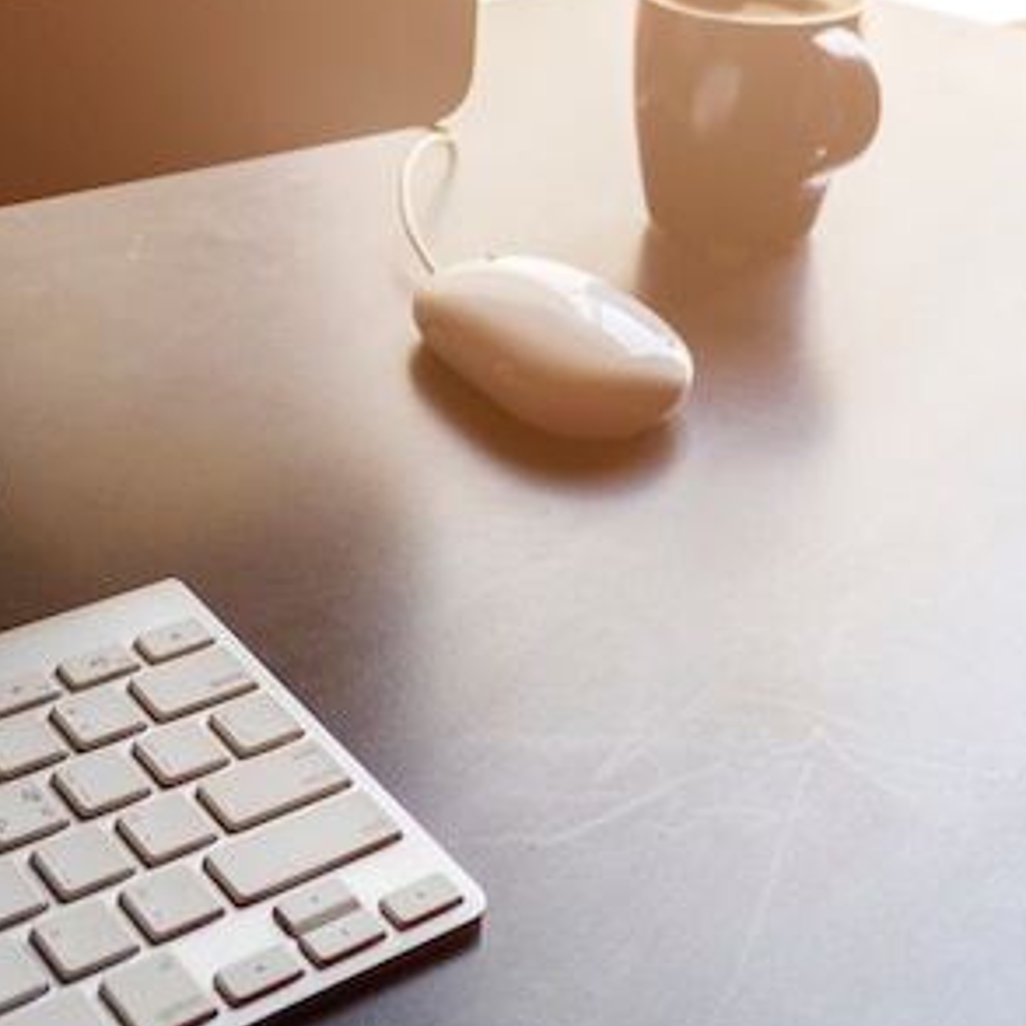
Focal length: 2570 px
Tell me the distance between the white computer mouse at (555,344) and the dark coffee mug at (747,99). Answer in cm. 14.8 centimeters
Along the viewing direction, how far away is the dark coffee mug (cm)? 88.8 centimeters
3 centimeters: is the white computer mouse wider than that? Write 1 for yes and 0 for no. 1
